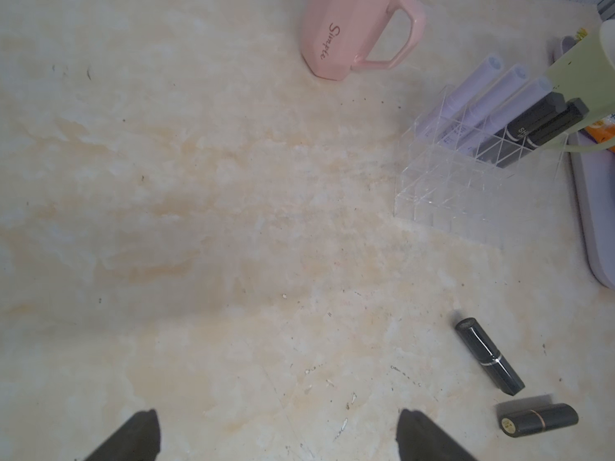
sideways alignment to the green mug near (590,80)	Right: 13 inches
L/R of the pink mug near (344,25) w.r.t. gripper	Right
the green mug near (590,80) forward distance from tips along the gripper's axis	10 inches
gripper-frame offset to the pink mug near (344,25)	Right: 3 inches, up: 6 inches, forward: 10 inches
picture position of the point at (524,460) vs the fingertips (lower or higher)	Lower
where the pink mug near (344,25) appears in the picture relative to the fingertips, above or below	Above
